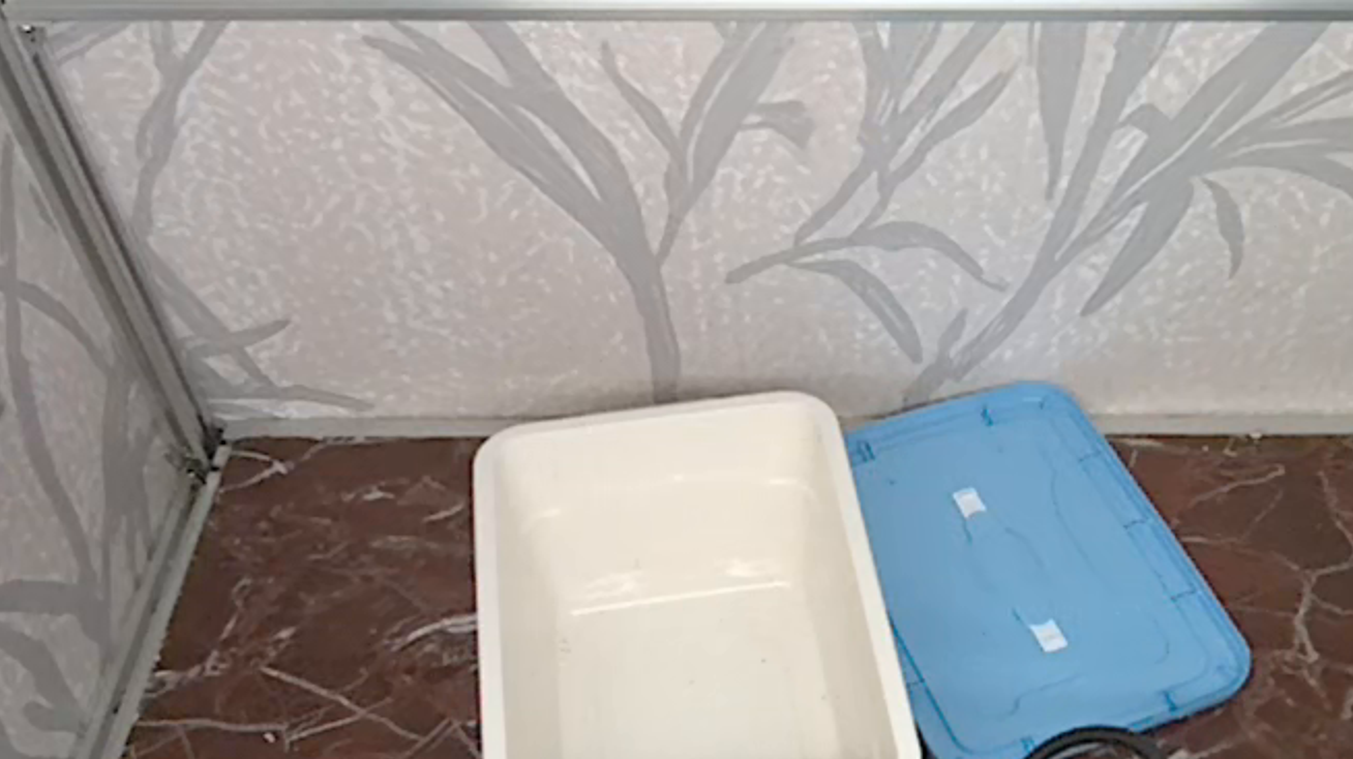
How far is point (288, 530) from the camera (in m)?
1.179
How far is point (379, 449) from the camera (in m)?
1.254
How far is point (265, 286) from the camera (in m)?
1.167
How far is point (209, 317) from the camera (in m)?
1.190
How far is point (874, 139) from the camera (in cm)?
107.9
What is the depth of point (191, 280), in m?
1.163
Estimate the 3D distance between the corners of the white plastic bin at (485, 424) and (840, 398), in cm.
23.3
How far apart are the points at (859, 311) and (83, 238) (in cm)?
56.5
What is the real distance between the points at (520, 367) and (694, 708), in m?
0.352
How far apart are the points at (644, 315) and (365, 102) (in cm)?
26.0
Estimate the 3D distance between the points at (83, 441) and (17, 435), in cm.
8.9
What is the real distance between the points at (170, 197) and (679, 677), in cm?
50.9
